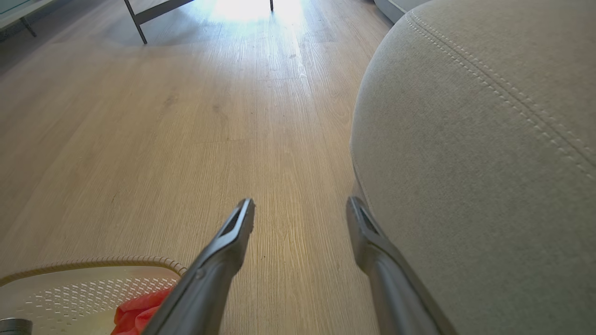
Taking depth into account, what's the distance between pixel [413, 151] and the seat at [466, 163]?
~0.056 m
Looking at this photo, what's the depth of the seat at [466, 163]?
It's about 0.154 m away.
please estimate depth for pixel [413, 151]
Around 0.209 m.
Which of these is closer to the viewer: pixel [315, 236] or pixel [43, 188]?
Pixel [315, 236] is closer to the camera.
Which one is more in the foreground, pixel [458, 200] or pixel [281, 195]?
Pixel [458, 200] is nearer the lens.
Which has the lower depth value, pixel [504, 165] or pixel [50, 51]?
Pixel [504, 165] is nearer the lens.
Tell me how far it is between pixel [504, 165] and pixel [43, 188].
Straight line: 0.842 m.
